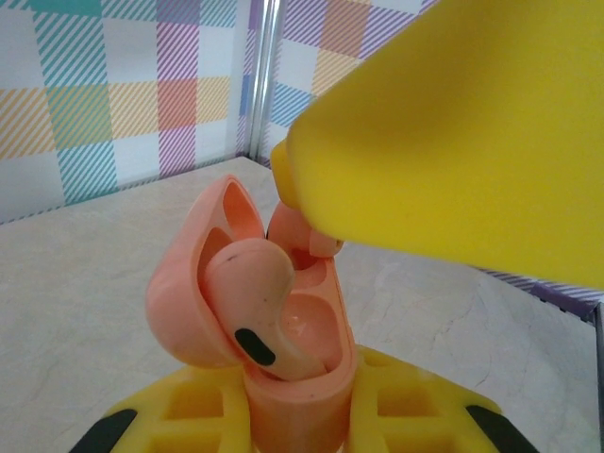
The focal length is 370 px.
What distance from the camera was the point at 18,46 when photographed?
445 millimetres

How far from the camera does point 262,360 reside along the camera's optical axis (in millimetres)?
57

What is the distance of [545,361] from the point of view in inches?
18.02

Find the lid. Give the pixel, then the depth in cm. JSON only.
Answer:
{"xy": [175, 302], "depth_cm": 5.3}

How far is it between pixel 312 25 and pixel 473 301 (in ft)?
1.909

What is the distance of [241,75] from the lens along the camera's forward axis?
0.777 m

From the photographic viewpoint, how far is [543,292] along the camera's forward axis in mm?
635

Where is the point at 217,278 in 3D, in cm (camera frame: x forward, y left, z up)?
(5.5, 1.2, -0.8)

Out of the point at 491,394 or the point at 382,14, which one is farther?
the point at 382,14

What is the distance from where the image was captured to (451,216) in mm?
36

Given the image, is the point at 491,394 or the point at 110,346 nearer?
the point at 110,346

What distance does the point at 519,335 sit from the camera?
0.491 meters

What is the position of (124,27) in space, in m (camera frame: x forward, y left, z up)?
(0.537, 0.253, 0.293)

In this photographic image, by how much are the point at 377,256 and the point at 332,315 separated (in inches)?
20.93

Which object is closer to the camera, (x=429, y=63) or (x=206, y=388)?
(x=429, y=63)

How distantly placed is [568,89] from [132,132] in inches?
26.68

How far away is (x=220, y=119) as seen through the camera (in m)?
0.782

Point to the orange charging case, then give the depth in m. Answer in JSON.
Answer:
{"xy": [302, 401], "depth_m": 0.058}

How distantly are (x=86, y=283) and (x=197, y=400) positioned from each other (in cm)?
42.9
